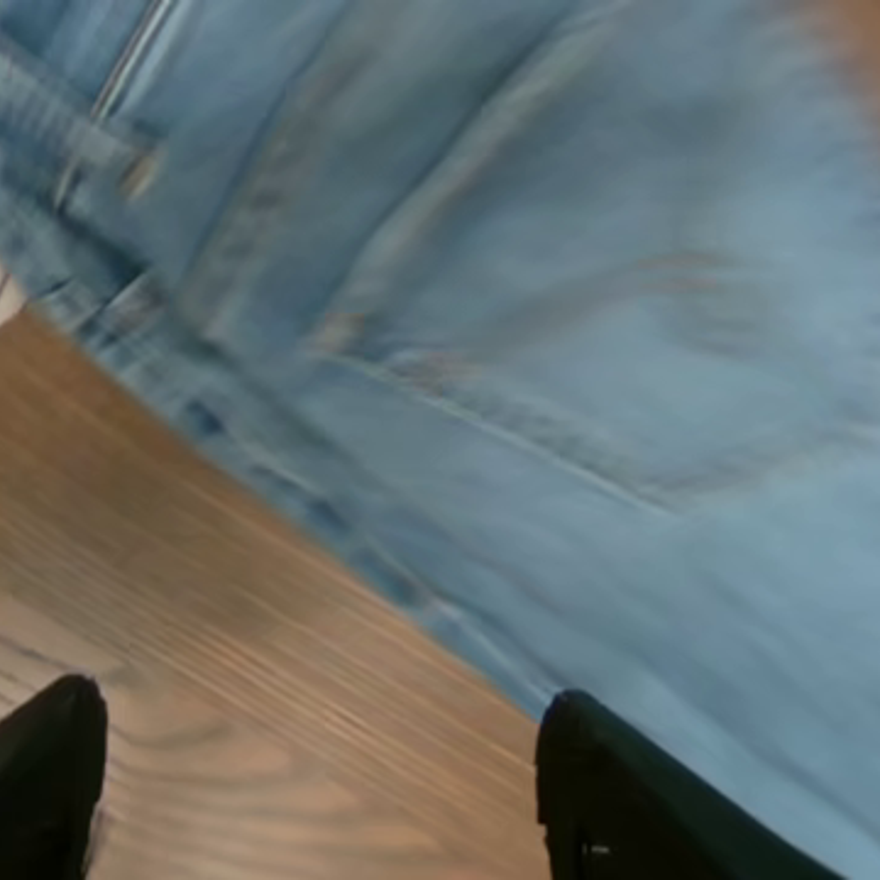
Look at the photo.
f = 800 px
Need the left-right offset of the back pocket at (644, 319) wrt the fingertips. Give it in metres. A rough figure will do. 0.11 metres right or so.
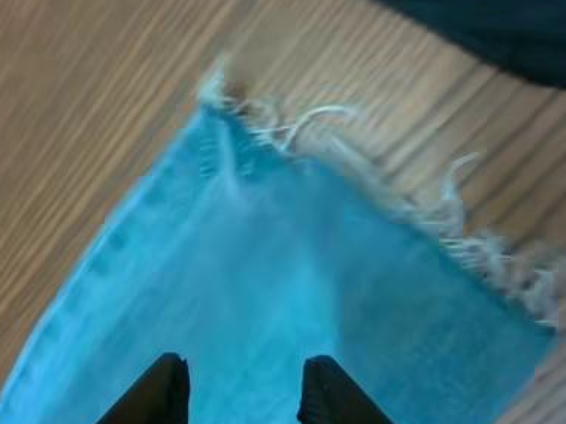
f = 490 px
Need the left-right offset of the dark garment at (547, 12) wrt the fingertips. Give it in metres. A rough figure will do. 0.10 metres right or so.
